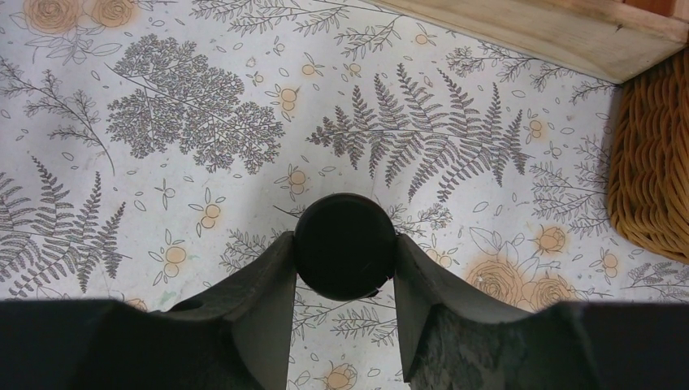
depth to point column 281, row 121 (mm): 246
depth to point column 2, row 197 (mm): 227
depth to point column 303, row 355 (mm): 224
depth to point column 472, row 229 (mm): 243
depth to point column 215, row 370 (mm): 59
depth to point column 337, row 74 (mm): 254
